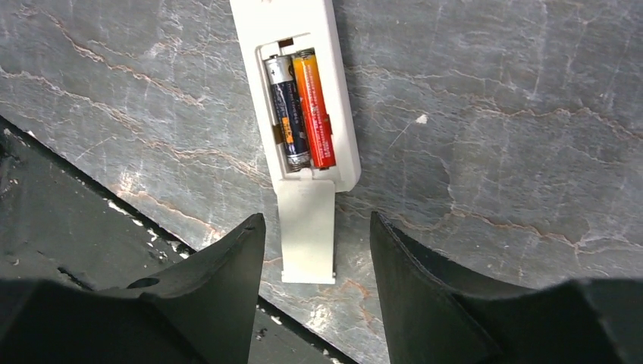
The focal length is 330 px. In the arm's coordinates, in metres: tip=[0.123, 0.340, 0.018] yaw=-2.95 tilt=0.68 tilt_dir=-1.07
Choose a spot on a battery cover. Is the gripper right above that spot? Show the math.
Battery cover: pixel (304, 196)
Where the gripper would land: (316, 220)
Offset right in the picture ≈ -0.003 m
Offset up in the picture ≈ 0.014 m
Picture right, in the arm's axes = (cos(yaw), sin(yaw)) = (cos(-2.95), sin(-2.95)) = (-0.982, -0.190)
Picture up, in the arm's axes = (-sin(yaw), cos(yaw)) = (0.190, -0.982)
Move = offset right · picture right + offset up · picture up = -0.003 · (-0.982, -0.190) + 0.014 · (0.190, -0.982) = (0.006, -0.013) m
New position = tip + move = (0.123, 0.340) + (0.006, -0.013) = (0.129, 0.327) m
Distance to move = √(0.006² + (-0.013)²) = 0.014 m
Lined up (within 0.02 m)? 0.014 < 0.02, so yes
